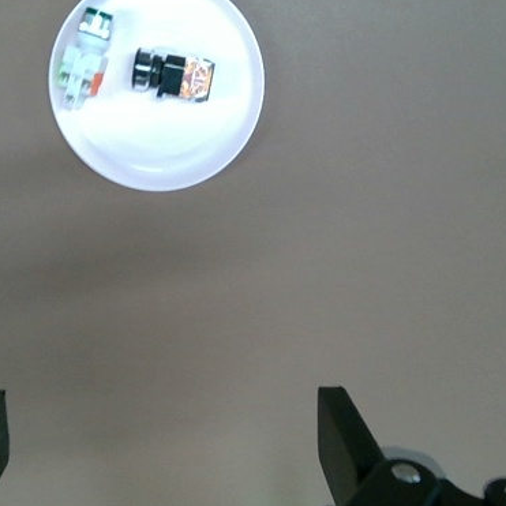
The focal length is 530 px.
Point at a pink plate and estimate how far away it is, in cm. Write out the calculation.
Pixel: (156, 157)
Edge pixels: (78, 3), (234, 158)
Size in pixels = √((234 - 78)² + (158 - 3)²) = 220 px
Real size ≈ 18.5 cm
Depth = focal length × real size / size in pixels = 530 × 18.5 / 220 = 44.6 cm
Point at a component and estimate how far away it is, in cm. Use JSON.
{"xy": [81, 66], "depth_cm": 43.2}
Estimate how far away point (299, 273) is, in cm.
51.3
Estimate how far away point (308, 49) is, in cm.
46.1
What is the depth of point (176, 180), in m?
0.481
